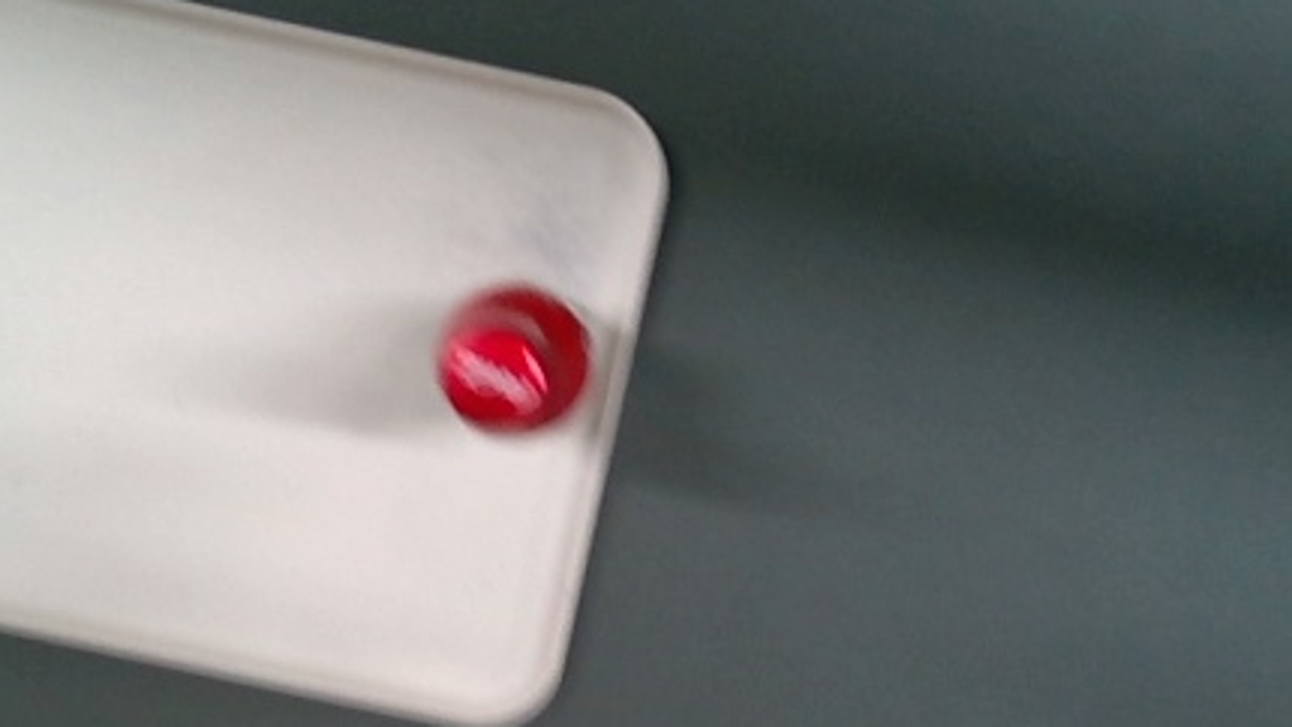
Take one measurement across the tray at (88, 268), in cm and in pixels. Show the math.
True size ≈ 27.3 cm
Edges: (78, 645), (214, 11)
Size in the image = sqrt((214 - 78)^2 + (645 - 11)^2) = 648 px
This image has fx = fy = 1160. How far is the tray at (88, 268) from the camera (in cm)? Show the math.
Depth = focal length * true size / size in the image = 1160 * 27.3 / 648 = 48.9 cm
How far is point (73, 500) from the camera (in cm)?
49.5
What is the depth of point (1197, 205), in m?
0.47
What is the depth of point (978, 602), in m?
0.50
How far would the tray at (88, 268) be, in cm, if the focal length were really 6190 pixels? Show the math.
Depth = focal length * true size / size in the image = 6190 * 27.3 / 648 = 260.8 cm
